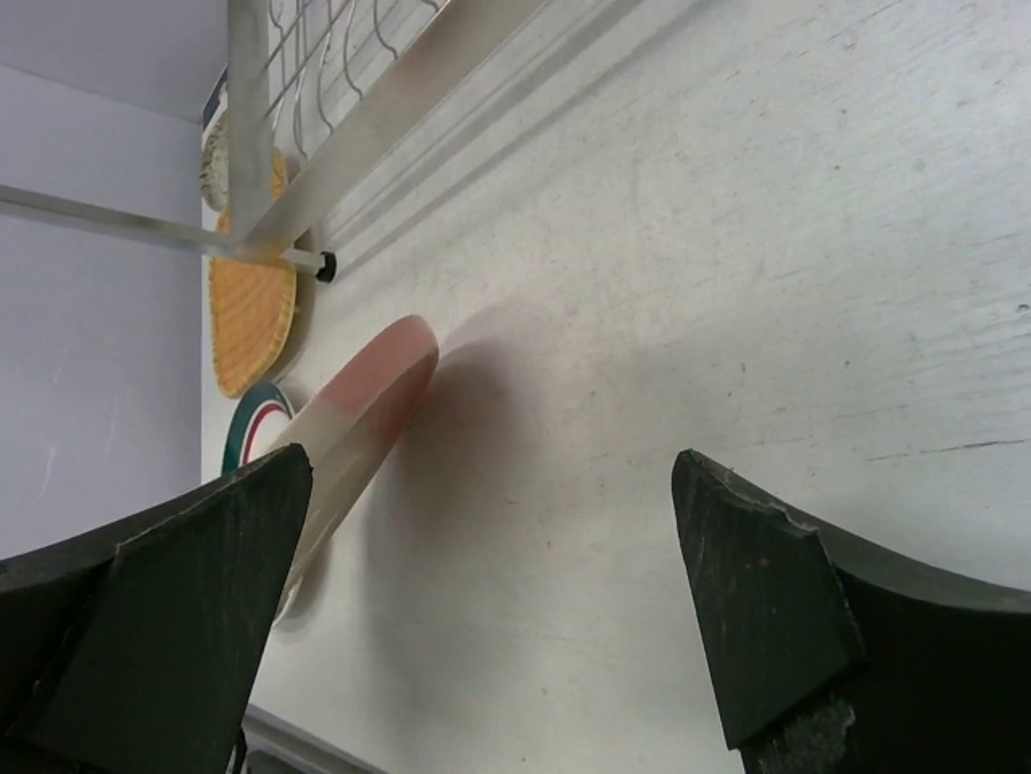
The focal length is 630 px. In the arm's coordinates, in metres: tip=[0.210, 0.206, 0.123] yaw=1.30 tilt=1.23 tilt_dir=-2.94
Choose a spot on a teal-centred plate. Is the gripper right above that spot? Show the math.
Teal-centred plate: at (263, 415)
Spot straight below the gripper: (744, 468)
Gap right in the image ≈ -0.435 m
Gap up in the image ≈ 0.040 m
Image right, in the arm's axes = (cos(yaw), sin(yaw)) = (cos(1.30), sin(1.30)) = (0.267, 0.964)
Image up, in the arm's axes = (-sin(yaw), cos(yaw)) = (-0.964, 0.267)
Move = gap right × image right + gap up × image up = -0.435 × (0.267, 0.964) + 0.040 × (-0.964, 0.267) = (-0.155, -0.409) m
New position = tip + move = (0.210, 0.206) + (-0.155, -0.409) = (0.055, -0.203) m
Length of the move = √((-0.155)² + (-0.409)²) = 0.437 m
Lined up (within 0.02 m)? 0.437 ≥ 0.02, so no
